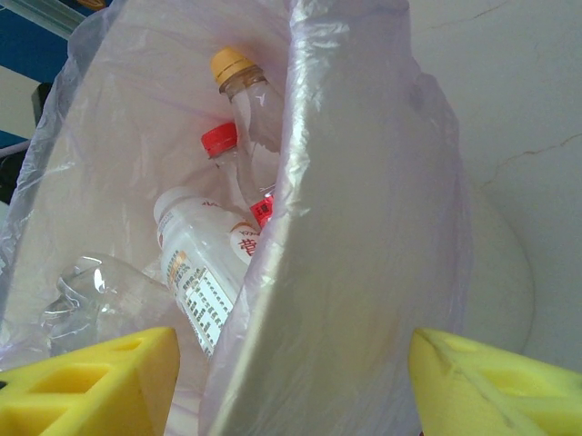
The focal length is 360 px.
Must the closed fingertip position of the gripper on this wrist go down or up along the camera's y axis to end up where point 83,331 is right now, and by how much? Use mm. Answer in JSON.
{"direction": "down", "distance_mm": 43}

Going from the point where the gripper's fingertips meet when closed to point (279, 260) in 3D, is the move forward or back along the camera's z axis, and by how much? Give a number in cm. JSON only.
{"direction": "back", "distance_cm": 2.9}

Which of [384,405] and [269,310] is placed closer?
[269,310]

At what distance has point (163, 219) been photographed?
24.2 cm

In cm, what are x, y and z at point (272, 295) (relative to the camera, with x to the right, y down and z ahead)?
(-0.3, 1.4, 6.5)

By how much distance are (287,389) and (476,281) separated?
0.289 meters

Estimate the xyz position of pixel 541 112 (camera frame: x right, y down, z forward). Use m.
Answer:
(0.221, -0.093, 0.309)

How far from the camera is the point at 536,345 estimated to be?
10.70 inches

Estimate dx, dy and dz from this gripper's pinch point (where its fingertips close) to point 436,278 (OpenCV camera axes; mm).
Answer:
(47, -14, 22)

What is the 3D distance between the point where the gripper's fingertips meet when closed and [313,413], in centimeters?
1.7

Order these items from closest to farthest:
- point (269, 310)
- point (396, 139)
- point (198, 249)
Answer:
1. point (269, 310)
2. point (396, 139)
3. point (198, 249)

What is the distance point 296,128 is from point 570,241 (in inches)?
11.86

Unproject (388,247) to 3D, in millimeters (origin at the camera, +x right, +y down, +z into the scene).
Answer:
(25, 7, 90)

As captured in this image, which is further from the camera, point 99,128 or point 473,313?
point 473,313

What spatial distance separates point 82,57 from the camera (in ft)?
0.733

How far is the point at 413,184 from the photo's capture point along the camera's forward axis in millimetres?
95

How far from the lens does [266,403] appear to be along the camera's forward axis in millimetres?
69

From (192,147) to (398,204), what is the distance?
0.751ft

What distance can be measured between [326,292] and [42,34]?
81.6 centimetres

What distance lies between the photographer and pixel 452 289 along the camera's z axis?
0.418 feet

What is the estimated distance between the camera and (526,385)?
2.75 inches

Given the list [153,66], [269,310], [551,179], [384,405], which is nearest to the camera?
[269,310]

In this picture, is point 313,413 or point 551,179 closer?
point 313,413

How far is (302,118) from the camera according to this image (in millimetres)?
66

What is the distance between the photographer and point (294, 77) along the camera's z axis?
0.069 metres

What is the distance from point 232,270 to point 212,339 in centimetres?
3.6

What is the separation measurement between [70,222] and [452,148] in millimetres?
252
